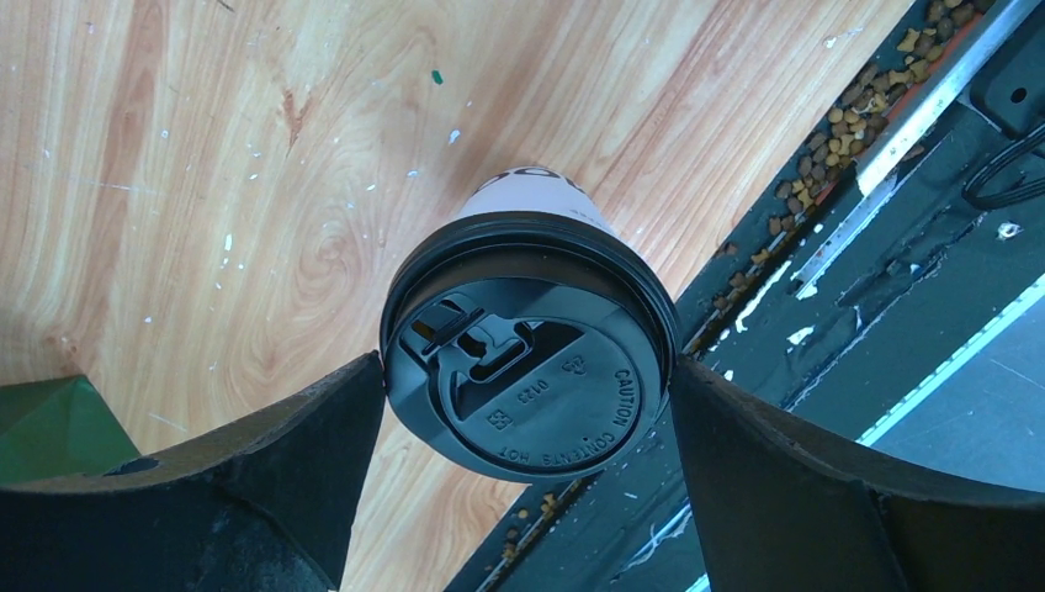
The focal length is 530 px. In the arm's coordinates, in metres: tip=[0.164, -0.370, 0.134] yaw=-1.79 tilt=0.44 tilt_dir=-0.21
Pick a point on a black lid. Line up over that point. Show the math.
Black lid: pixel (528, 332)
Where the gripper would land: (527, 363)
Offset right in the image ≈ 0.001 m
Offset up in the image ≈ 0.011 m
Image right, in the arm's axes = (cos(yaw), sin(yaw)) = (cos(-1.79), sin(-1.79)) = (-0.217, -0.976)
Image up, in the arm's axes = (-sin(yaw), cos(yaw)) = (0.976, -0.217)
Move = offset right × image right + offset up × image up = 0.001 × (-0.217, -0.976) + 0.011 × (0.976, -0.217) = (0.011, -0.003) m
Target = tip + move = (0.164, -0.370) + (0.011, -0.003) = (0.175, -0.373) m
Length of the move = √(0.011² + (-0.003)²) = 0.011 m
Lined up already (within 0.02 m)? 0.011 < 0.02, so yes
